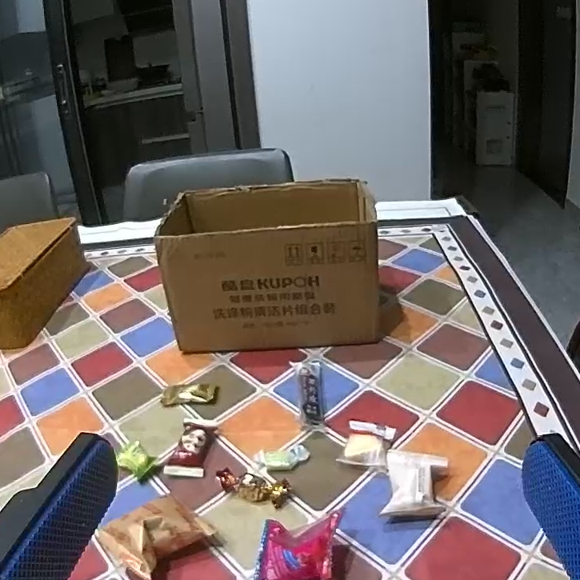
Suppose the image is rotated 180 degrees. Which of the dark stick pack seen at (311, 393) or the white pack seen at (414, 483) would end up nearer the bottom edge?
The dark stick pack.
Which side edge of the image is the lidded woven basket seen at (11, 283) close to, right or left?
Left.
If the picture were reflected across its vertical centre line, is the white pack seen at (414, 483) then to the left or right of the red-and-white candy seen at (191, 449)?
Left.
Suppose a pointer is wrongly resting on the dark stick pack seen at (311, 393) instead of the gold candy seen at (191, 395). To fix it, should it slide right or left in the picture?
Left.
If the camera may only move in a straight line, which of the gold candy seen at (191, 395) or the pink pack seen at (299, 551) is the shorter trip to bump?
The pink pack.
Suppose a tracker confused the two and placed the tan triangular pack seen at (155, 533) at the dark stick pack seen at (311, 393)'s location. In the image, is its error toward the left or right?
Right.
